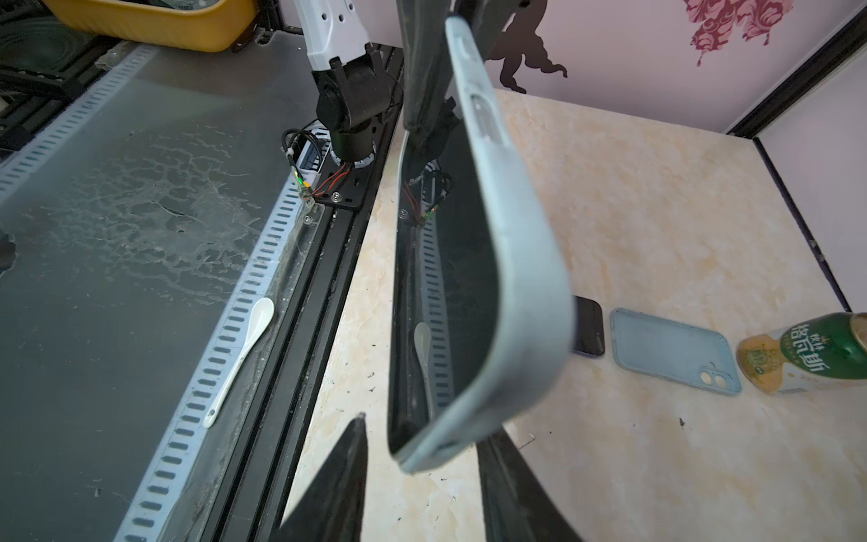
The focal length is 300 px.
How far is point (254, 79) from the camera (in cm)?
55.0
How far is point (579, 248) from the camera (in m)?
0.45
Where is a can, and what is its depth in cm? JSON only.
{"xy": [775, 364], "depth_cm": 34.4}
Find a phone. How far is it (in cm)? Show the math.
Position in the image: (588, 341)
Endpoints: (588, 356), (590, 299)
Size in pixels = √((590 - 588)² + (356 - 299)²) = 57 px
Real size ≈ 7.0 cm
Distance from the camera = focal length × real size / size in pixels = 300 × 7.0 / 57 = 36.8 cm
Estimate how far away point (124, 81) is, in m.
0.52
